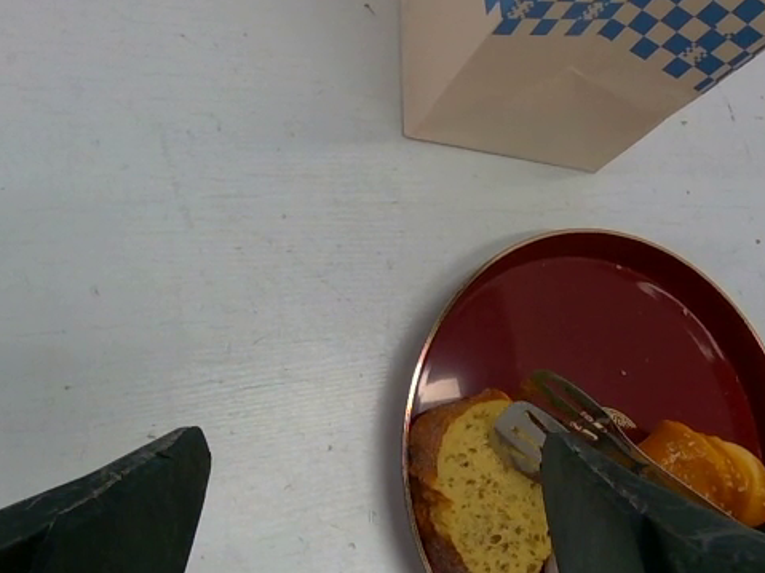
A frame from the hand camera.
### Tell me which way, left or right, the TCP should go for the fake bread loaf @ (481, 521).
right

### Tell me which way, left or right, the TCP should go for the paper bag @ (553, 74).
right

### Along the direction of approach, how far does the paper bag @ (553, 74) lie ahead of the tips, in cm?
27.6 cm

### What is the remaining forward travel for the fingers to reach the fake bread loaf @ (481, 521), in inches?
3.0 in

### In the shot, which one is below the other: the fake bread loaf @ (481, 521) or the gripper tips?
the fake bread loaf @ (481, 521)

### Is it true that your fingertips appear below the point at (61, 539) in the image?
no

